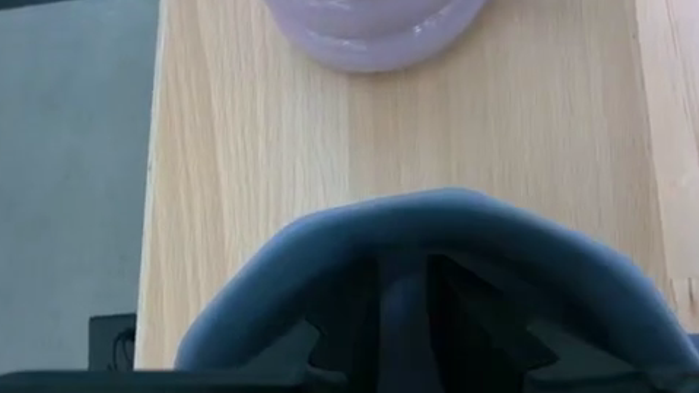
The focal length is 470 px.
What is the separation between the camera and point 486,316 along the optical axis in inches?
2.90

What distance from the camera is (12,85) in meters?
1.56

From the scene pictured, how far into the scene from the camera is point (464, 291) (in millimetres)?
84

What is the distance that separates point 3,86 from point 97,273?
0.76m

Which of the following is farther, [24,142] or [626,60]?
[24,142]

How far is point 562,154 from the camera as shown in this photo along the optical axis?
0.16m

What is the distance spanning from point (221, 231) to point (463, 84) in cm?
10.9

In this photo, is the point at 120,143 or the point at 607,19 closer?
the point at 607,19

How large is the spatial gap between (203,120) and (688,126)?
0.29 m

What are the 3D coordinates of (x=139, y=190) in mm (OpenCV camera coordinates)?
(-607, -17, 1369)

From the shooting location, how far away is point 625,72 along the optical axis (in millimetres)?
162

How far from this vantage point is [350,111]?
0.18 meters

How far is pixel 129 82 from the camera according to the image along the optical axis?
4.729 ft

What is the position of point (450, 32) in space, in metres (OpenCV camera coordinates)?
(0.035, -0.057, 0.164)

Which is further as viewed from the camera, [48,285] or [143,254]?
[48,285]

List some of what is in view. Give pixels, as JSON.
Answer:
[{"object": "grey-blue mug", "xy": [439, 225]}]

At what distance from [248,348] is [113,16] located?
66.44 inches

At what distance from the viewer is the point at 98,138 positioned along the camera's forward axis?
1435 millimetres
